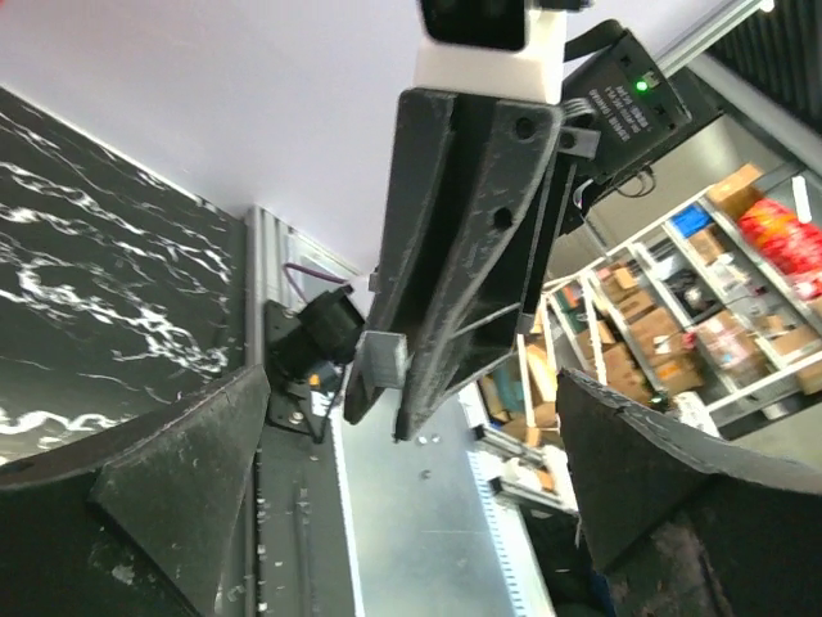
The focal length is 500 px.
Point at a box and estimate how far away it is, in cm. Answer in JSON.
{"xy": [735, 193], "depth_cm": 361.6}
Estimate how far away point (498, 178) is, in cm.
17.7
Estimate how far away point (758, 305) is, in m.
3.37
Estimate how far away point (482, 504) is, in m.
0.85
